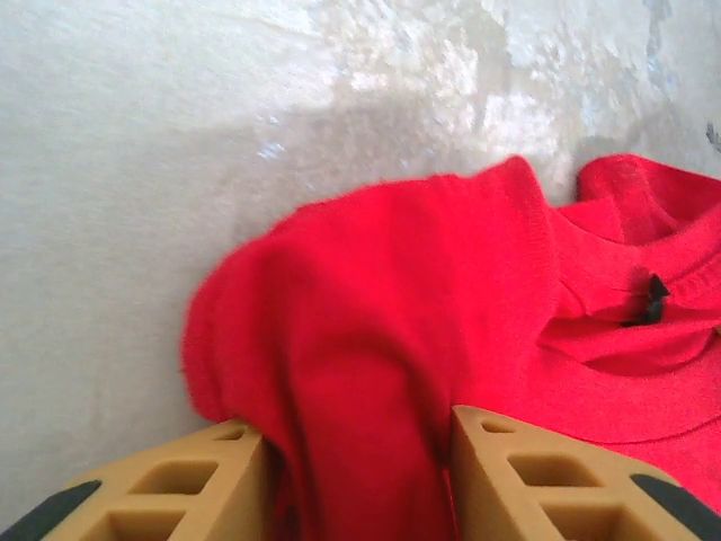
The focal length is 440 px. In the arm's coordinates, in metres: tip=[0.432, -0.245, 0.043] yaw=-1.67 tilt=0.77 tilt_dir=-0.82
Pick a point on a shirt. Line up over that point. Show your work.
Shirt: at (394, 338)
Going straight down, the gripper lands at: (359, 427)
Offset right in the picture ≈ -0.003 m
Offset up in the picture ≈ 0.020 m
Picture right, in the arm's axes = (cos(yaw), sin(yaw)) = (cos(-1.67), sin(-1.67)) = (-0.099, -0.995)
Picture up, in the arm's axes = (-sin(yaw), cos(yaw)) = (0.995, -0.099)
Move = offset right × picture right + offset up × picture up = -0.003 × (-0.099, -0.995) + 0.020 × (0.995, -0.099) = (0.020, 0.001) m
Target = tip + move = (0.432, -0.245) + (0.020, 0.001) = (0.452, -0.244) m
Distance to move = √(0.020² + 0.001²) = 0.02002 m
Already lined up (within 0.02 m)? 0.02002 ≥ 0.02, so no
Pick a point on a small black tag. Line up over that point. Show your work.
Small black tag: at (651, 295)
Going straight down, the gripper lands at: (359, 427)
Offset right in the picture ≈ 0.110 m
Offset up in the picture ≈ 0.031 m
Picture right, in the arm's axes = (cos(yaw), sin(yaw)) = (cos(-1.67), sin(-1.67)) = (-0.099, -0.995)
Picture up, in the arm's axes = (-sin(yaw), cos(yaw)) = (0.995, -0.099)
Move = offset right × picture right + offset up × picture up = 0.110 × (-0.099, -0.995) + 0.031 × (0.995, -0.099) = (0.020, -0.113) m
Target = tip + move = (0.432, -0.245) + (0.020, -0.113) = (0.452, -0.358) m
Distance to move = √(0.020² + (-0.113)²) = 0.115 m
Already lined up (within 0.02 m)? 0.115 ≥ 0.02, so no
